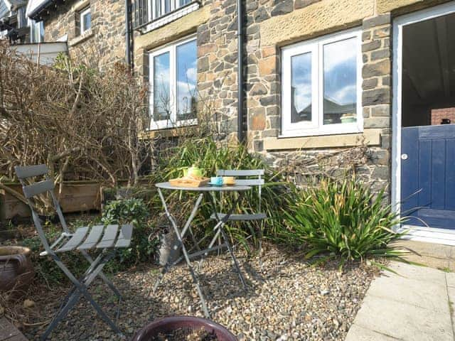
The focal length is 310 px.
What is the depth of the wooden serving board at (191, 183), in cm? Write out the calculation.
Endpoints: (169, 182), (207, 182)
Physical size ≈ 35.2 cm
Size in the image = 207 − 169 = 38 px
Depth = focal length × physical size ÷ size in the image = 310 × 35.2 ÷ 38 = 287.2 cm
